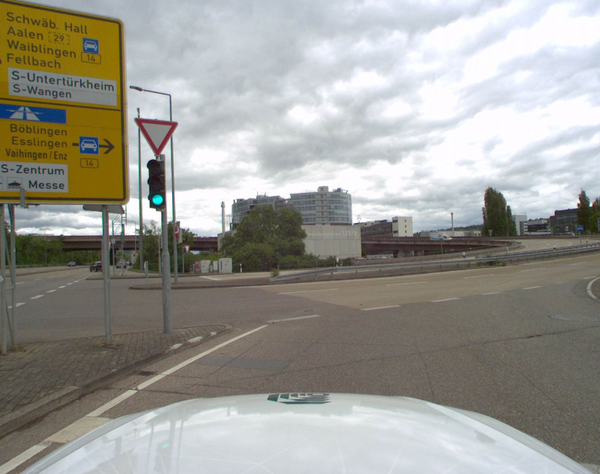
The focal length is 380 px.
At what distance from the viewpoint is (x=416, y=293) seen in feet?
47.9

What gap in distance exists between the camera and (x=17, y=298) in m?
15.5

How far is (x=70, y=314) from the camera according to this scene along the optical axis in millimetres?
11003

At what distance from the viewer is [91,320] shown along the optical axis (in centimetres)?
965

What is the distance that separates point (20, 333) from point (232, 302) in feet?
20.3

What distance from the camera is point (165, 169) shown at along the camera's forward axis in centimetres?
722

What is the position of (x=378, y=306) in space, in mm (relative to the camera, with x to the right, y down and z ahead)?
(2357, 2063, 11379)

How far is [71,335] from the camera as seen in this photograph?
25.8 feet

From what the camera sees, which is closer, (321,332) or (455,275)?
(321,332)

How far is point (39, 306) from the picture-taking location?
1287 cm

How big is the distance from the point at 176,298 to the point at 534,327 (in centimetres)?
1182

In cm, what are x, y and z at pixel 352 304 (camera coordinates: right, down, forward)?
(161, 210, 1176)

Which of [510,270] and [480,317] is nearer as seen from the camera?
[480,317]

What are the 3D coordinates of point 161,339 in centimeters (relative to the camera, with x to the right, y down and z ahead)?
(-246, 180, 660)

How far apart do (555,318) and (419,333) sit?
402cm

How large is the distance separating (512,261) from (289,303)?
28.0m

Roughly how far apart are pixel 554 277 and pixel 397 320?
15.4 meters

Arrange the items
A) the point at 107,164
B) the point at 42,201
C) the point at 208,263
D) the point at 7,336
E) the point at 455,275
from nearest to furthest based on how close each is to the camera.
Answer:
1. the point at 42,201
2. the point at 107,164
3. the point at 7,336
4. the point at 455,275
5. the point at 208,263

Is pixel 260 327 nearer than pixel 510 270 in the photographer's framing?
Yes

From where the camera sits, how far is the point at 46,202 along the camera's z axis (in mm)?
6109

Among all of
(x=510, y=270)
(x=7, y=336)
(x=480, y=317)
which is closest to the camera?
(x=7, y=336)

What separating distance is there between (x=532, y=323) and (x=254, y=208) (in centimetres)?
7372

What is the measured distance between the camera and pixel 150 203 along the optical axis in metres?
6.98
